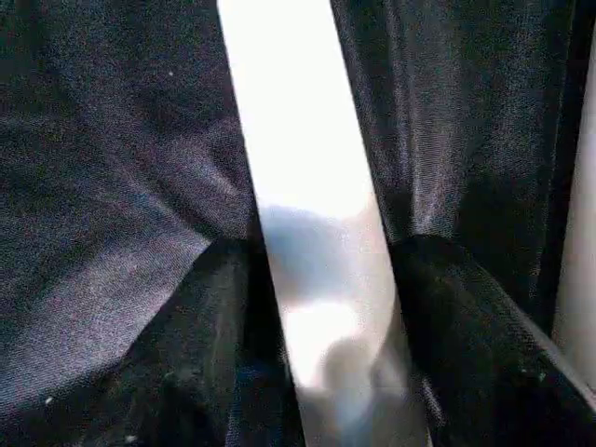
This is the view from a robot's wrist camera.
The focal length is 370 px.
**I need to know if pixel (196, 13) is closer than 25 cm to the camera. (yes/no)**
yes

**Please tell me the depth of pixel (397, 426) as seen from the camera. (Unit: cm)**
Pixel (397, 426) sits 8.5 cm from the camera.

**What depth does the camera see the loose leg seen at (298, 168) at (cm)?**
From where the picture was taken, the loose leg seen at (298, 168) is about 9.5 cm away.

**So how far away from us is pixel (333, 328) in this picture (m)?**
Relative to the camera, pixel (333, 328) sits at a depth of 0.088 m.

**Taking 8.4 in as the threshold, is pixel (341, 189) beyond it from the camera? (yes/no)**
no

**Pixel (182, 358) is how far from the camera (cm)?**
From the viewpoint of this photo, pixel (182, 358) is 6.3 cm away.

